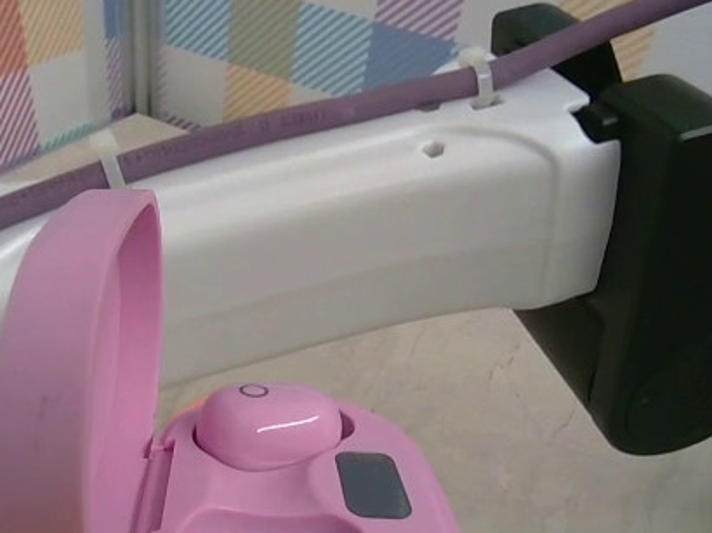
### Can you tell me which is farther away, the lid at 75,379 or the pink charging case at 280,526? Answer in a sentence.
Of the lid at 75,379 and the pink charging case at 280,526, the one sitting further away is the pink charging case.

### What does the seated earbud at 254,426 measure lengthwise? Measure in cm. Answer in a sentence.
Judging from the image, the seated earbud at 254,426 is about 2.1 cm long.

